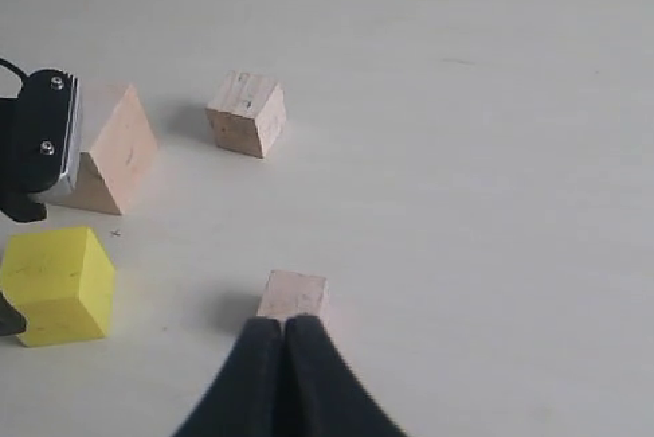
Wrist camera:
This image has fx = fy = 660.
- the pale wood cube at pixel [245, 110] horizontal offset from tool tip: left 0.8 in
- the yellow cube at pixel [57, 274] horizontal offset from tool tip: left 5.7 in
- the pale wood cube at pixel [245, 110] approach depth from fingertips: 16.9 in
- axial distance tip to the yellow cube at pixel [57, 274]: 11.9 in
